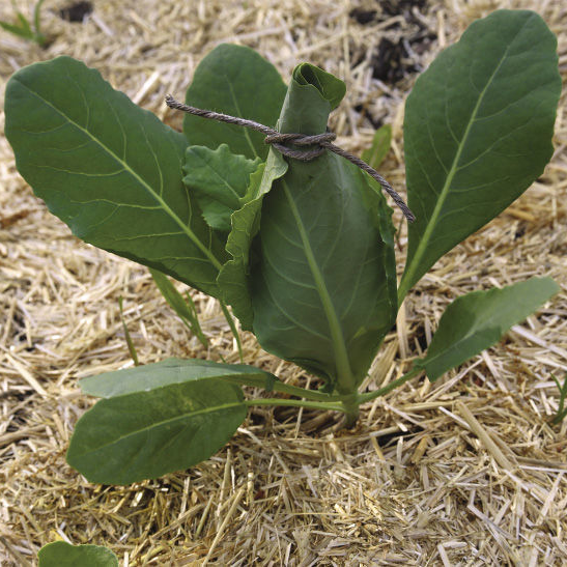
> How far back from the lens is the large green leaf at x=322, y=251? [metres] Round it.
0.46
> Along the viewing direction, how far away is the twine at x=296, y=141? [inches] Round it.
17
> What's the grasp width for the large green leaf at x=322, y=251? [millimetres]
68
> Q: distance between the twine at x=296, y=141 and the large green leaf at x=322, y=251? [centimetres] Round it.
6
